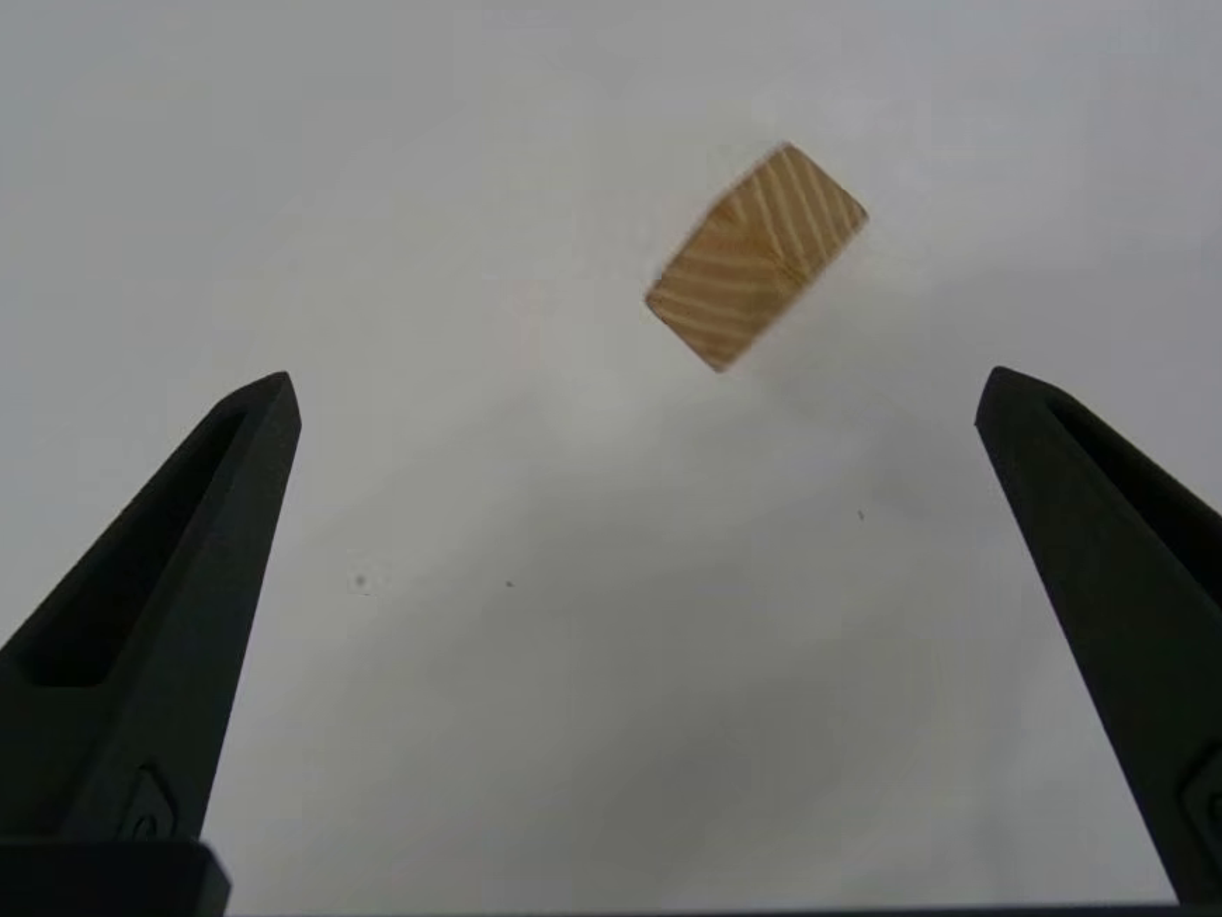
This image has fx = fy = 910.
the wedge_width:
26mm
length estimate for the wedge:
49mm
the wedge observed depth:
188mm
